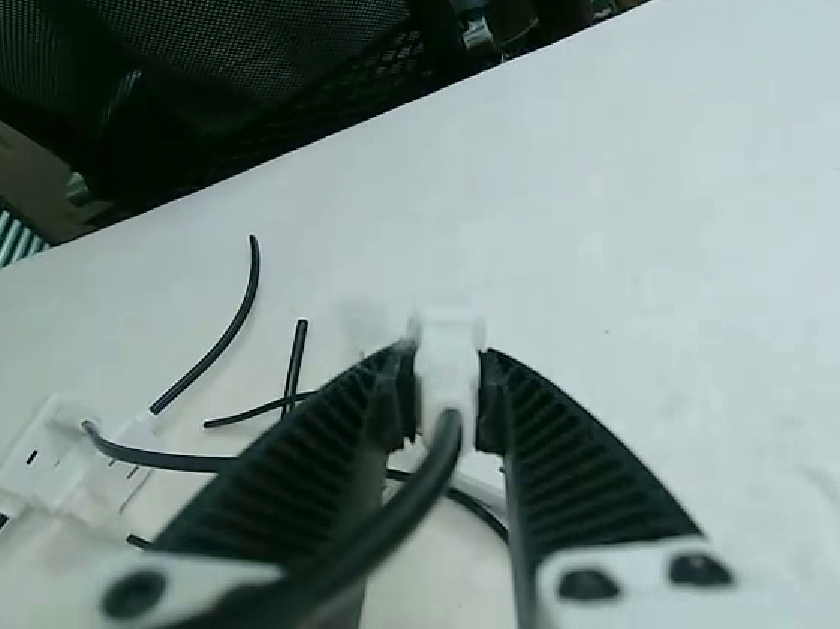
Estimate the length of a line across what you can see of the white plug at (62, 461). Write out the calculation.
True size: about 6.3 cm
Edges: (8, 451), (146, 477)
Size in pixels = sqrt((146 - 8)^2 + (477 - 451)^2) = 140 px
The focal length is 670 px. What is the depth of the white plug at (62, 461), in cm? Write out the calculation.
Depth = focal length * true size / size in pixels = 670 * 6.3 / 140 = 30.1 cm
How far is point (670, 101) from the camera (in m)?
0.355
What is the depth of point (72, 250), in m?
0.447
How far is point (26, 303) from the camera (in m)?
0.427
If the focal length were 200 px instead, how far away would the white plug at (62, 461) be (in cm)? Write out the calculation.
Depth = focal length * true size / size in pixels = 200 * 6.3 / 140 = 9.0 cm
